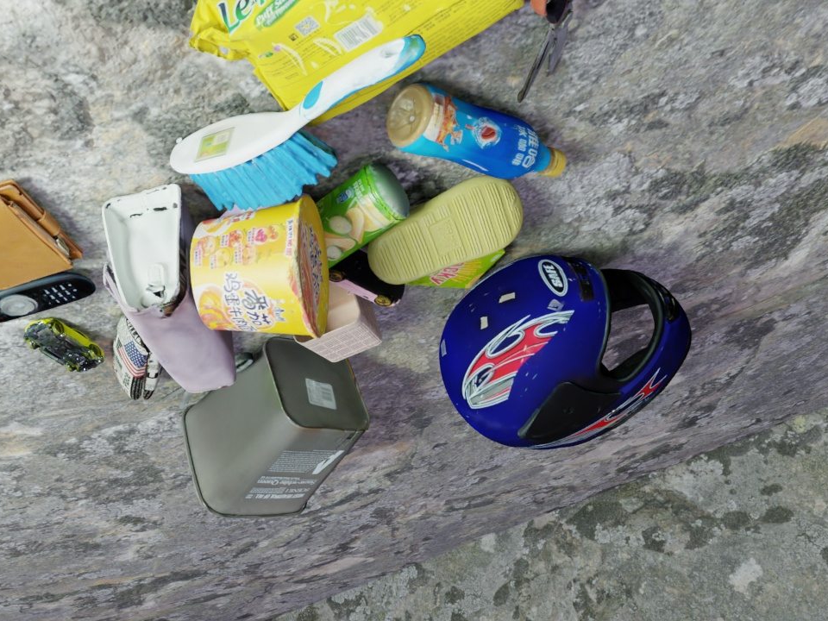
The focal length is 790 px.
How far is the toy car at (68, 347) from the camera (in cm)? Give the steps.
Edge pixels: (27, 324), (98, 365)
Actual span parallel to the image plane ≈ 9.9 cm
Span in the image = sqrt((98 - 27)^2 + (365 - 324)^2) = 82 px
Distance from the camera = focal length * actual span / span in the image = 790 * 9.9 / 82 = 95.4 cm
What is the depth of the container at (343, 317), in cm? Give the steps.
Edge pixels: (294, 337), (381, 341)
Actual span parallel to the image plane ≈ 11.1 cm
Span in the image = sqrt((381 - 294)^2 + (341 - 337)^2) = 87 px
Distance from the camera = focal length * actual span / span in the image = 790 * 11.1 / 87 = 100.8 cm
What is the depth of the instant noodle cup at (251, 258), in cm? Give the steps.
Edge pixels: (304, 195), (304, 336)
Actual span parallel to the image plane ≈ 13.8 cm
Span in the image = 336 - 195 = 141 px
Distance from the camera = focal length * actual span / span in the image = 790 * 13.8 / 141 = 77.3 cm
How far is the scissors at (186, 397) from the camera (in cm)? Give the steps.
Edge pixels: (178, 407), (255, 356)
Actual span parallel to the image plane ≈ 12.4 cm
Span in the image = sqrt((255 - 178)^2 + (407 - 356)^2) = 92 px
Distance from the camera = focal length * actual span / span in the image = 790 * 12.4 / 92 = 106.5 cm
